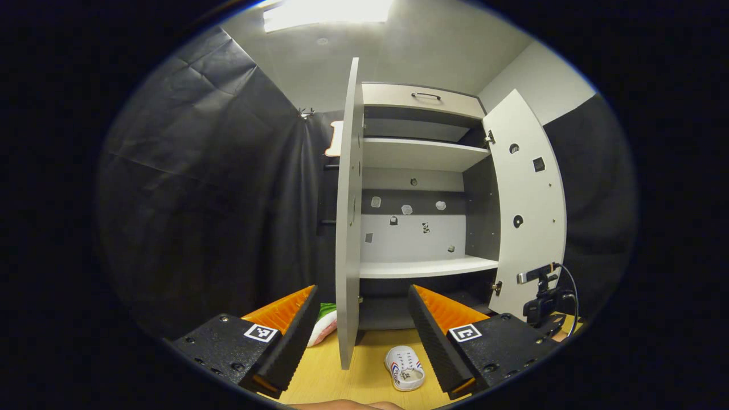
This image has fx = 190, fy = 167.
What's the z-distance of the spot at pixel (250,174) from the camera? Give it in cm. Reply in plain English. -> Looking through the camera, the spot at pixel (250,174) is about 62.2 cm away.
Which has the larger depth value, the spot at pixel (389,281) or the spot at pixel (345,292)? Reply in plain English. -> Between the spot at pixel (389,281) and the spot at pixel (345,292), the object deeper in the scene is the spot at pixel (389,281).
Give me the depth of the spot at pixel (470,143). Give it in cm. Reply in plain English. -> Measured from the camera, the spot at pixel (470,143) is 62.8 cm away.
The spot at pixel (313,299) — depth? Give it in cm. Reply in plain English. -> The spot at pixel (313,299) lies at roughly 12.4 cm from the camera.
